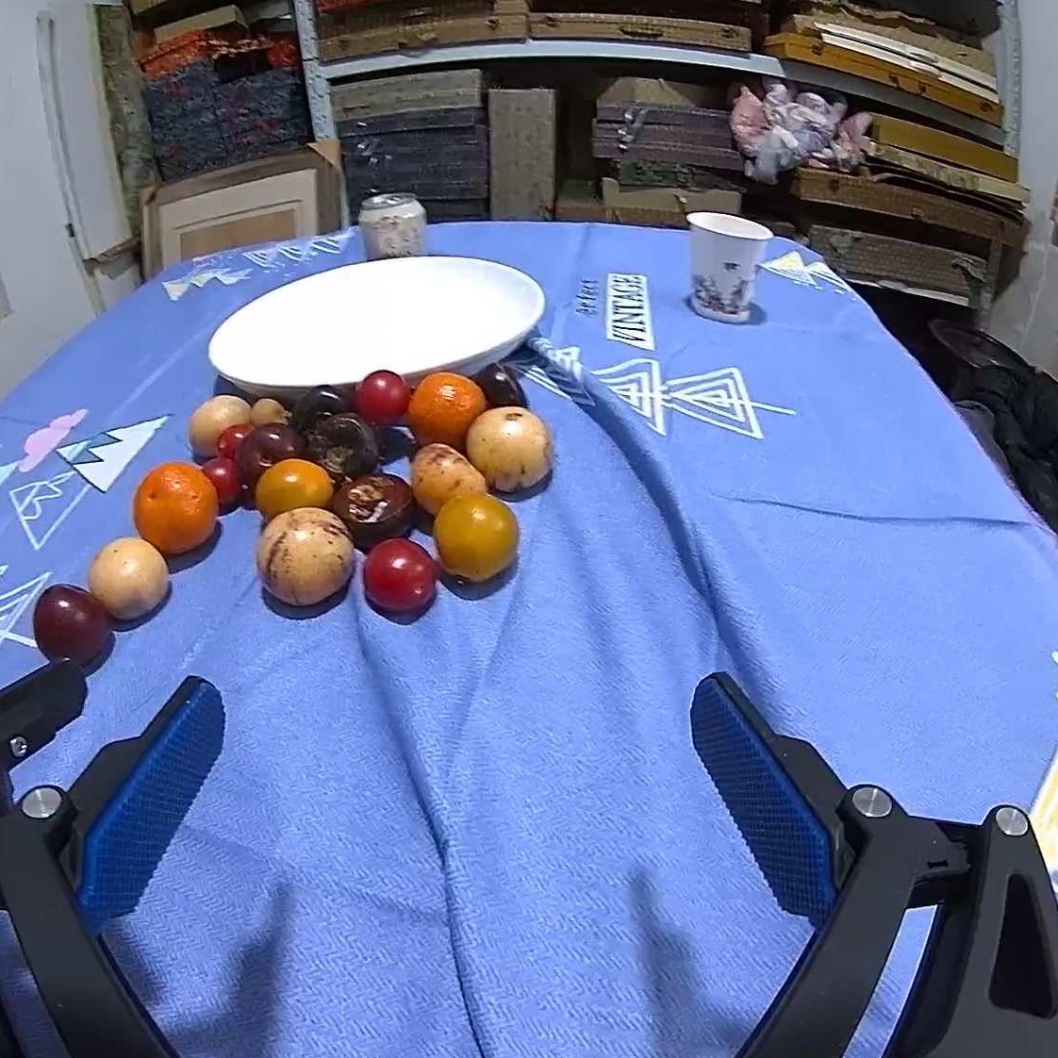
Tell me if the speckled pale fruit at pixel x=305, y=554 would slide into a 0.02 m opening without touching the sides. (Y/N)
N.
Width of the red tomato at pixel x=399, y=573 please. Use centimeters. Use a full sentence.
Width-wise, the red tomato at pixel x=399, y=573 comes in at 3.2 cm.
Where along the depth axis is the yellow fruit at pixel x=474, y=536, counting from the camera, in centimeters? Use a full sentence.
In this image, the depth of the yellow fruit at pixel x=474, y=536 is roughly 23.9 cm.
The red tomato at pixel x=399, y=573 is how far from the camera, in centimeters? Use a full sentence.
From the viewpoint of this photo, the red tomato at pixel x=399, y=573 is 23.3 cm away.
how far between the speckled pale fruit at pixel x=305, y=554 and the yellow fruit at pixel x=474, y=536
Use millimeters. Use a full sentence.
Taking depth into account, the speckled pale fruit at pixel x=305, y=554 and the yellow fruit at pixel x=474, y=536 are 71 mm apart.
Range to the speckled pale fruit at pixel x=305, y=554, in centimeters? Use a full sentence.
The distance from the camera to the speckled pale fruit at pixel x=305, y=554 is 23.7 cm.
